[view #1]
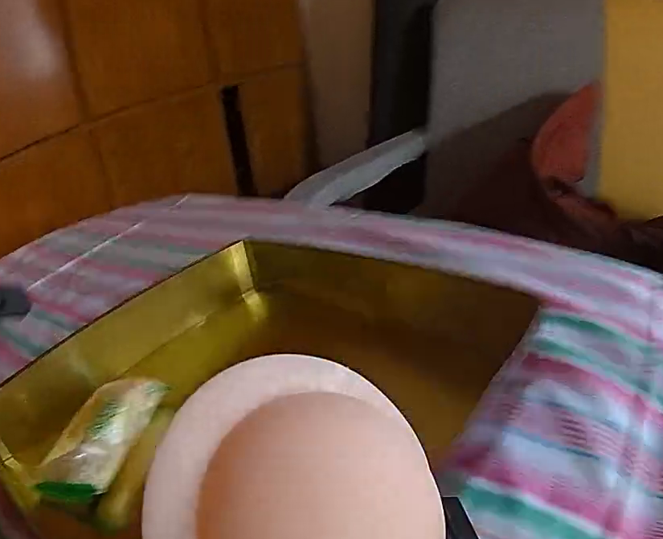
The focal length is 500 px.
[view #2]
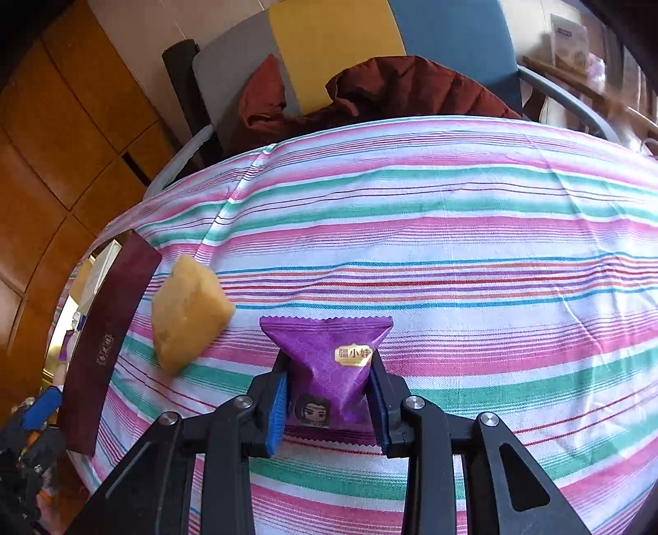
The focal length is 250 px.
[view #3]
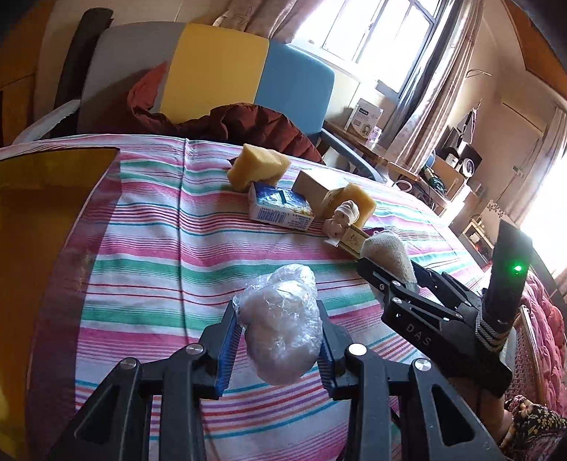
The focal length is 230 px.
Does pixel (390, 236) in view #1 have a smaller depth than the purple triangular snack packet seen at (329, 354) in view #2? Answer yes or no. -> no
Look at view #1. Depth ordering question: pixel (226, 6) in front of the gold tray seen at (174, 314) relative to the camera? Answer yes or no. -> no
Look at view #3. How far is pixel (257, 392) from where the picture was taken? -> 11.7 cm
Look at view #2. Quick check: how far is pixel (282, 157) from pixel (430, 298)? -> 25.3 cm
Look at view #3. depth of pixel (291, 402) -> 11.8 cm
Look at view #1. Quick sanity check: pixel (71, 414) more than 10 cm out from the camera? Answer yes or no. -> yes
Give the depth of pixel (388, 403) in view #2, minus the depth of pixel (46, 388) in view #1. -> -22.5 cm
